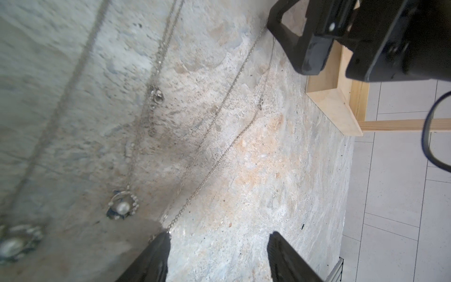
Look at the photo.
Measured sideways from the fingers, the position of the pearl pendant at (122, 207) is 4.9 cm to the left.
